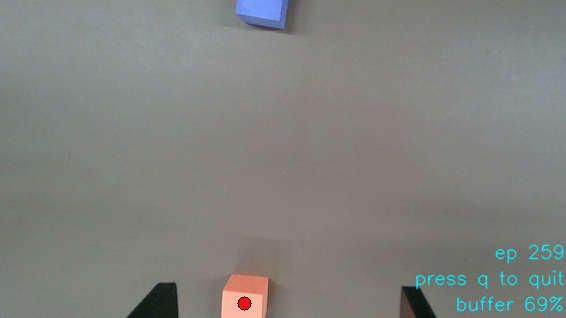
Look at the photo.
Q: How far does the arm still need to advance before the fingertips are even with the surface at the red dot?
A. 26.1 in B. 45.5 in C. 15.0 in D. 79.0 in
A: C. 15.0 in
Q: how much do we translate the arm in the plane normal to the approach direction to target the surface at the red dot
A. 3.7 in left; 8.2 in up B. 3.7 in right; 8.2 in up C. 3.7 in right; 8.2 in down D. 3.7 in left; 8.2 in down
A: D. 3.7 in left; 8.2 in down
